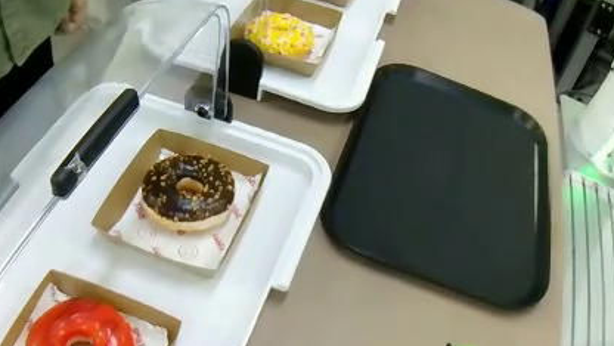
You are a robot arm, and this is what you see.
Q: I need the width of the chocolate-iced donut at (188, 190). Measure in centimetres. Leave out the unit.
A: 9.0
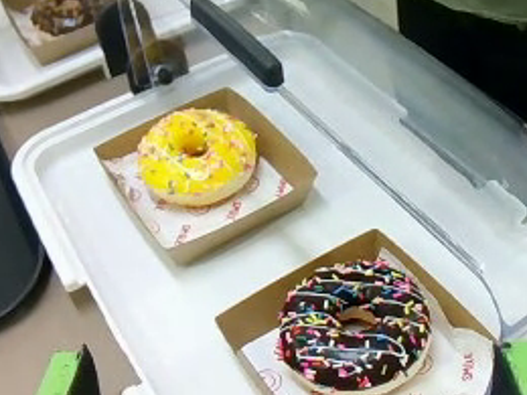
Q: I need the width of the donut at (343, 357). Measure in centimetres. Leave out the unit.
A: 9.1
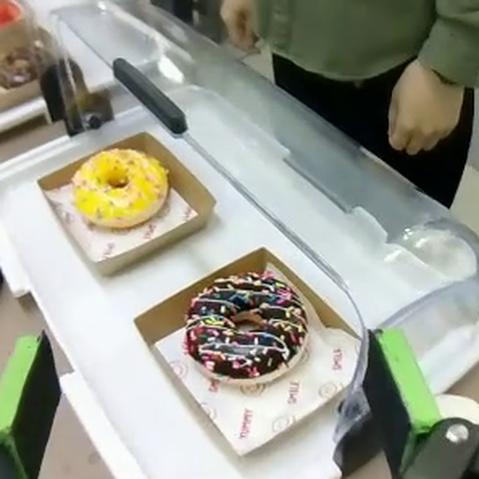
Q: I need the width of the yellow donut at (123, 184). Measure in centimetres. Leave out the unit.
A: 8.9
